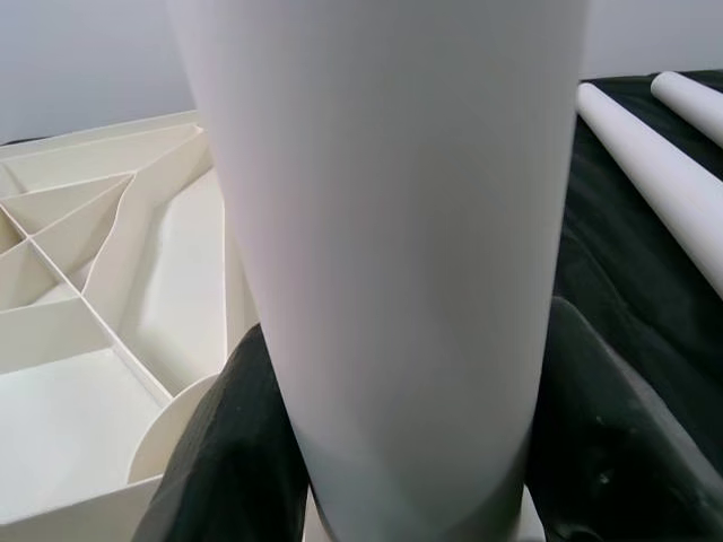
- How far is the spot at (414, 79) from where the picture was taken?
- 47 mm
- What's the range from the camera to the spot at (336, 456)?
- 61 mm
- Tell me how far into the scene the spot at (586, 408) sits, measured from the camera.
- 58 mm
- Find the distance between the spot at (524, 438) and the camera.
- 62 mm
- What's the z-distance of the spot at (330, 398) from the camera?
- 57 mm
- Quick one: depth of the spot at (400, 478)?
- 59 mm
